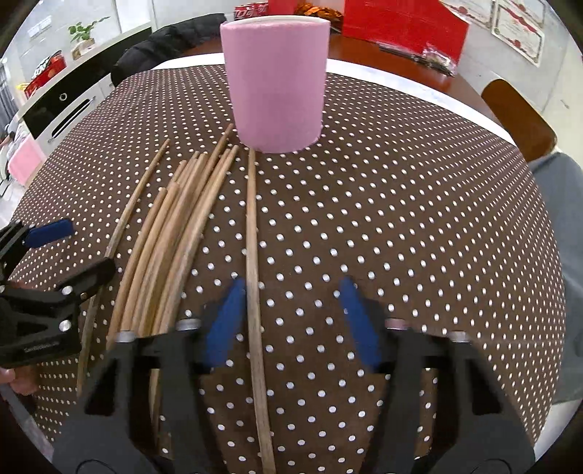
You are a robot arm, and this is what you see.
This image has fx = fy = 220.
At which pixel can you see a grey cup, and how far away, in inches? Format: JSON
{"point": null, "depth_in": null}
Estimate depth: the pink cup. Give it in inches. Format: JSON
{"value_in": 5.6}
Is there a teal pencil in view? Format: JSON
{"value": false}
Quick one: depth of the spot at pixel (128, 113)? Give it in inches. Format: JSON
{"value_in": 10.2}
